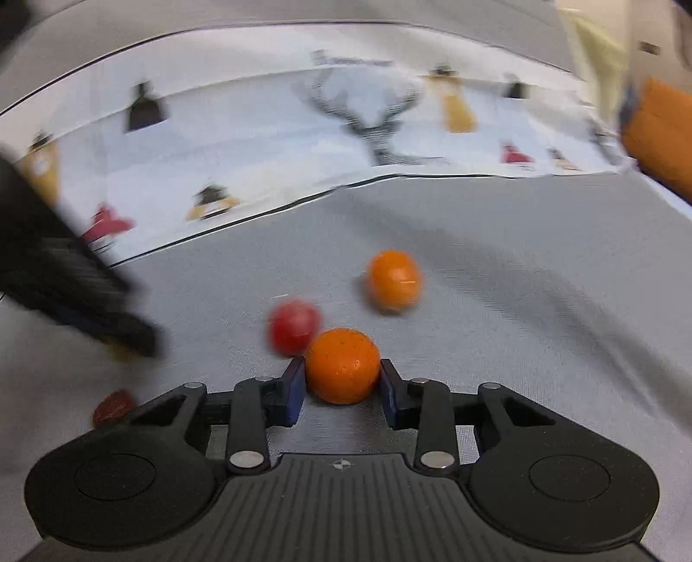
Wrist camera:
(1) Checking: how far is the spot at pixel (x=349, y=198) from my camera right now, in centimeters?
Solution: About 31.4 cm.
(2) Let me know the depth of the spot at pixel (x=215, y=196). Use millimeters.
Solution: About 329 mm.
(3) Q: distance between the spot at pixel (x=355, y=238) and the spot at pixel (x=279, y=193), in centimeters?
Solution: About 12.0 cm.
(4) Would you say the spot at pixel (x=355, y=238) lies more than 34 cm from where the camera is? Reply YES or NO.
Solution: NO.
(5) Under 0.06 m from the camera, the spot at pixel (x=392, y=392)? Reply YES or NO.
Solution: NO.
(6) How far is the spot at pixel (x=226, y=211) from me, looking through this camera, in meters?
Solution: About 0.306 m.
